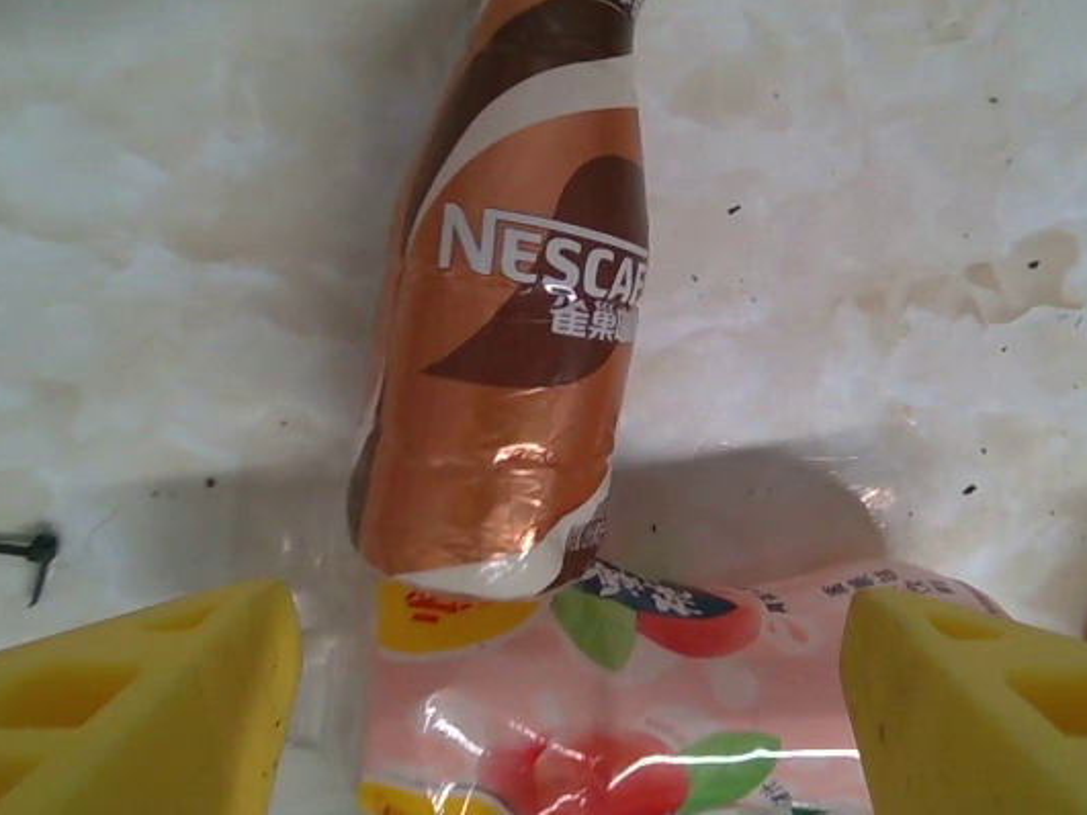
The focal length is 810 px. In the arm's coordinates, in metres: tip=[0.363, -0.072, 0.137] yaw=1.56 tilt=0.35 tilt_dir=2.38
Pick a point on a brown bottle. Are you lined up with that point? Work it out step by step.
Brown bottle: at (518, 304)
Spot straight below the gripper: (491, 446)
Error right in the image ~ 0.006 m
Error up in the image ~ 0.027 m
Image right, in the arm's axes = (cos(yaw), sin(yaw)) = (cos(1.56), sin(1.56)) = (0.011, 1.000)
Image up, in the arm's axes = (-sin(yaw), cos(yaw)) = (-1.000, 0.011)
Move = error right * image right + error up * image up = 0.006 * (0.011, 1.000) + 0.027 * (-1.000, 0.011) = (-0.027, 0.006) m
Target = tip + move = (0.363, -0.072) + (-0.027, 0.006) = (0.336, -0.066) m
Distance to move = sqrt((-0.027)**2 + 0.006**2) = 0.028 m
Lined up (within 0.02 m)? 0.028 >= 0.02, so no
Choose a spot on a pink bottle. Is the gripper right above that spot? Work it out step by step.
Pink bottle: at (619, 723)
Spot straight below the gripper: (491, 446)
Error right in the image ~ 0.026 m
Error up in the image ~ -0.063 m
Image right, in the arm's axes = (cos(yaw), sin(yaw)) = (cos(1.56), sin(1.56)) = (0.011, 1.000)
Image up, in the arm's axes = (-sin(yaw), cos(yaw)) = (-1.000, 0.011)
Move = error right * image right + error up * image up = 0.026 * (0.011, 1.000) + (-0.063) * (-1.000, 0.011) = (0.063, 0.025) m
Target = tip + move = (0.363, -0.072) + (0.063, 0.025) = (0.426, -0.047) m
Distance to move = sqrt(0.063**2 + 0.025**2) = 0.068 m
Lined up (within 0.02 m)? 0.068 >= 0.02, so no
